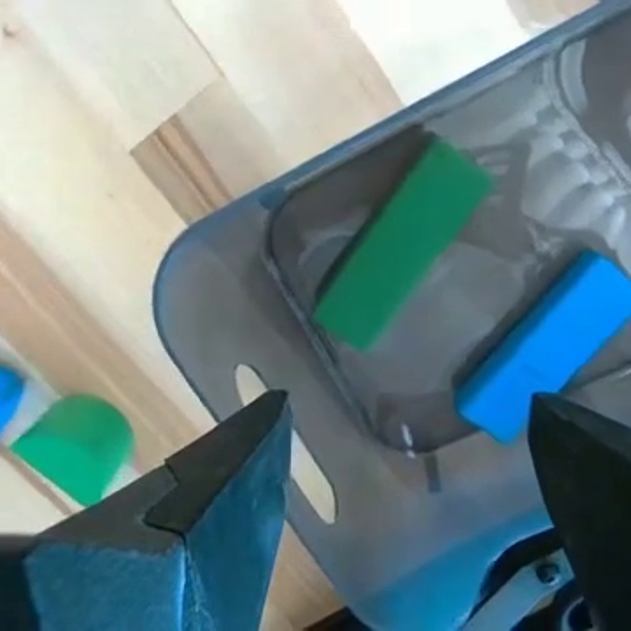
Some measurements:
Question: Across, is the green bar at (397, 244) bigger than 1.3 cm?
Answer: Yes.

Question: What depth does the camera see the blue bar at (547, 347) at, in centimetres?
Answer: 20.2 cm.

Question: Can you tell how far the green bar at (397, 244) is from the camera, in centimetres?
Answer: 18.9 cm.

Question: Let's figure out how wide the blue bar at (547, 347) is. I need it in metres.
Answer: 0.027 m.

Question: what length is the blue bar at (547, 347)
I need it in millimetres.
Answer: 76 mm.

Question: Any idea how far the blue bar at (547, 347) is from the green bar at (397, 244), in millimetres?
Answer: 66 mm.

